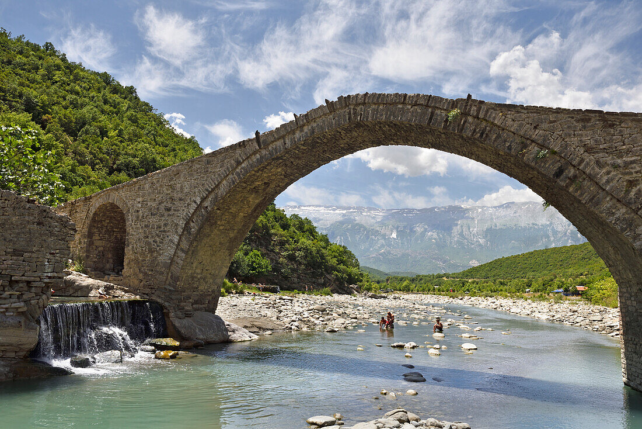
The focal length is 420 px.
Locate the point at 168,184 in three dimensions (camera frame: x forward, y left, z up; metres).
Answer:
(11.73, 4.27, 0.83)

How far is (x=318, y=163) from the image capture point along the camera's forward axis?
11.0 m

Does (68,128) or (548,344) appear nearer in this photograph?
(548,344)

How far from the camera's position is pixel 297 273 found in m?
35.1

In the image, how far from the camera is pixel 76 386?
706cm

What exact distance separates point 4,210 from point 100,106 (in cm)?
2982

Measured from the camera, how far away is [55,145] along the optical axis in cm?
2345

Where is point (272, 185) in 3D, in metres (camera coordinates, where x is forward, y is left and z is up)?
(11.48, 1.32, 0.79)

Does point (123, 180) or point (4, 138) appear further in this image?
point (123, 180)

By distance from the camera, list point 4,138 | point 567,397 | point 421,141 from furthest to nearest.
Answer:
point 4,138 → point 421,141 → point 567,397

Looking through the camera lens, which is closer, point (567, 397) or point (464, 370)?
point (567, 397)

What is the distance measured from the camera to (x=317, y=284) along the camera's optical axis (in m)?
37.1

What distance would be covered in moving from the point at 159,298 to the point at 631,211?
35.8 ft

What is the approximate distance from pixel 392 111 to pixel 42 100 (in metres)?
28.5

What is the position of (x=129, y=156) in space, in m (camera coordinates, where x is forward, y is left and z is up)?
(28.88, 13.25, 4.01)

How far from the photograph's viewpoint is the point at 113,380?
7527 millimetres

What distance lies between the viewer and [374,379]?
8117 mm

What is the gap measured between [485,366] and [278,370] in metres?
4.80

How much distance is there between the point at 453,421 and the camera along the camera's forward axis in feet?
18.9

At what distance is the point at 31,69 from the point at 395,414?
124 ft

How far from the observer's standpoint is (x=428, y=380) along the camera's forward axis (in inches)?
321

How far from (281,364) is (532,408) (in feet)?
16.6

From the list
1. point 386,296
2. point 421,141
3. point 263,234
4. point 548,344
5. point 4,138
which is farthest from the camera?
point 386,296
